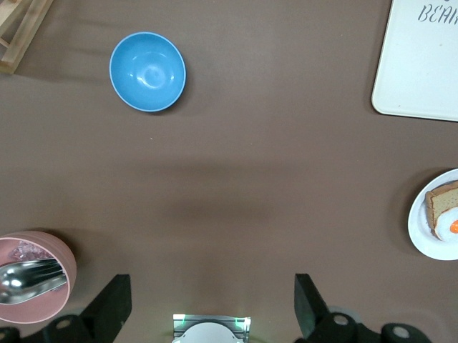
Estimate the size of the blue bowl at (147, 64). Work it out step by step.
Actual size ~ 13.5 cm
Opposite edges: (147, 32), (147, 111)
Size in pixels = 111 - 32 = 79 px
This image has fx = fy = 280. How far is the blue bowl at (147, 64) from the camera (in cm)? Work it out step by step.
Distance from the camera = focal length * actual size / size in pixels = 280 * 13.5 / 79 = 47.8 cm
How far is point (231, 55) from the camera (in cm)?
53.4
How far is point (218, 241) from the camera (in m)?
0.64
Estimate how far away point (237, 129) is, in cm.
57.1
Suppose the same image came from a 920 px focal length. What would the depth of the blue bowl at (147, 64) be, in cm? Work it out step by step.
Distance from the camera = focal length * actual size / size in pixels = 920 * 13.5 / 79 = 157.2 cm
